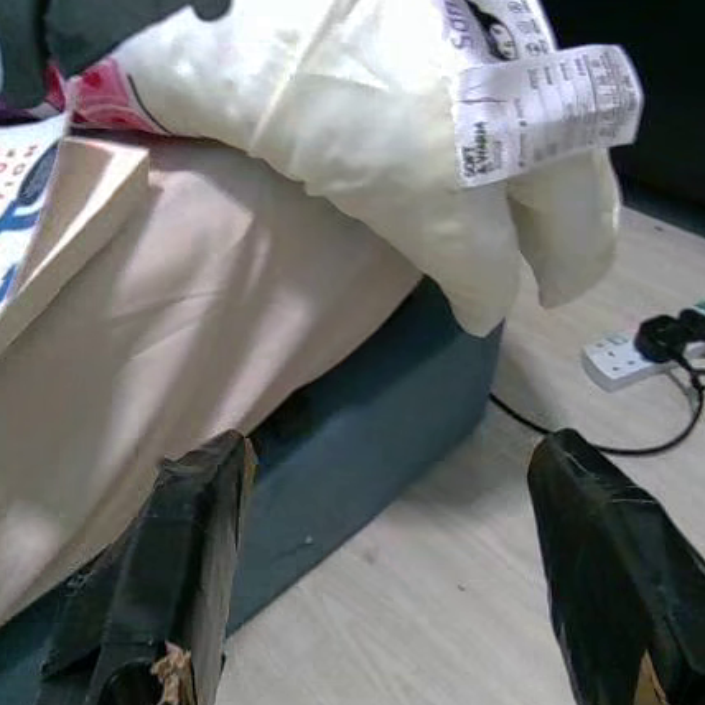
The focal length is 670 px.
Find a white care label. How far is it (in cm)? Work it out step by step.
Pixel: (529, 112)
Edge pixels: (537, 56), (555, 158)
Size in pixels = sqrt((555 - 537)**2 + (158 - 56)**2) = 104 px
Actual size ~ 4.6 cm
Depth = focal length * actual size / size in pixels = 670 * 4.6 / 104 = 29.6 cm
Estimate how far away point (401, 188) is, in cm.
31.6
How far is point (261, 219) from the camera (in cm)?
36.3
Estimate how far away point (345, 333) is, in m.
0.461
